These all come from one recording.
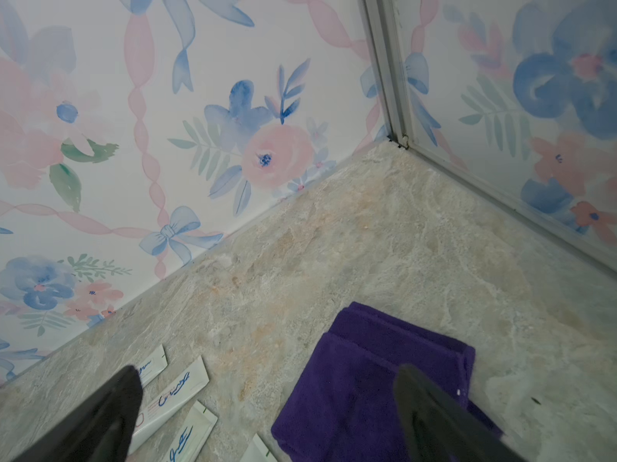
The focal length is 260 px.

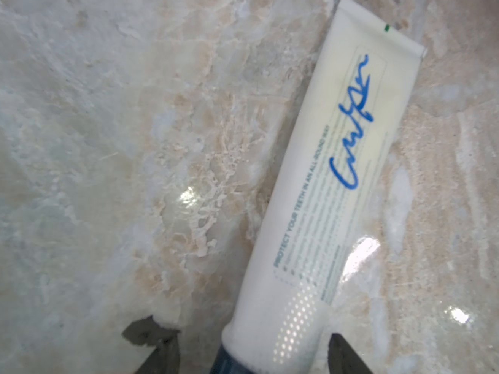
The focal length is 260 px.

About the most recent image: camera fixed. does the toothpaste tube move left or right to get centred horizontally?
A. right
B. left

B

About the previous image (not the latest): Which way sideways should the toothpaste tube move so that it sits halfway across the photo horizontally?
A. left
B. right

B

